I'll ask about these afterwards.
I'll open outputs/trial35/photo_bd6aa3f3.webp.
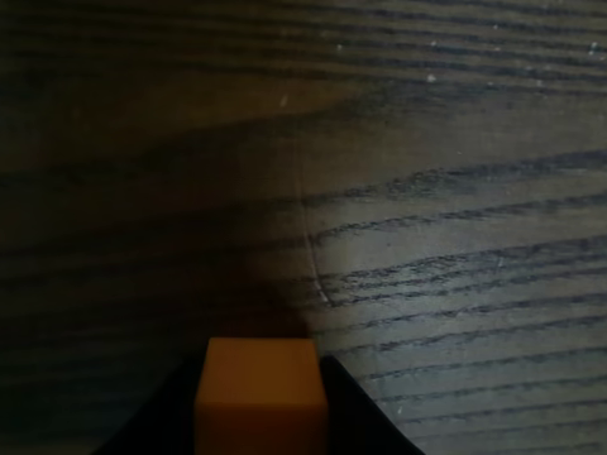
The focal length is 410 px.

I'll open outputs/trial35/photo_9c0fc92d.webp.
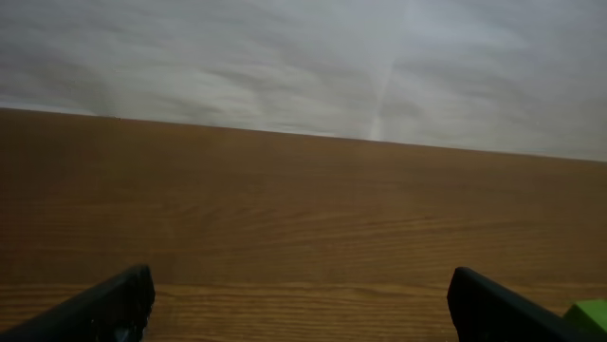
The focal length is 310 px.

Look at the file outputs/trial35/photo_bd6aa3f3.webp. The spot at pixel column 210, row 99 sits 8.7 centimetres from the camera.
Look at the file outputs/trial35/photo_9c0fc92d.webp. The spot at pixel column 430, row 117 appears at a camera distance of 67.4 centimetres.
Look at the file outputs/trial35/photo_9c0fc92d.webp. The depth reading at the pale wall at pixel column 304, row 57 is 58.6 centimetres.
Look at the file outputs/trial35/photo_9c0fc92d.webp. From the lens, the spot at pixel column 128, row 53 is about 55.3 centimetres away.
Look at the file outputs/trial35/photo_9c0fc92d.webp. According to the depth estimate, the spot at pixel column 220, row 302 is 28.7 centimetres from the camera.
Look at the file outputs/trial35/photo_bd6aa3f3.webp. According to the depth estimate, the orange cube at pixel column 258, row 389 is 8.1 centimetres from the camera.
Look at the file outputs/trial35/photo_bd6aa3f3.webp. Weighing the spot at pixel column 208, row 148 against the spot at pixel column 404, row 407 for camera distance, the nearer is the spot at pixel column 208, row 148.
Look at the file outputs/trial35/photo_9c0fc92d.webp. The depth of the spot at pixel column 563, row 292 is 35.2 centimetres.
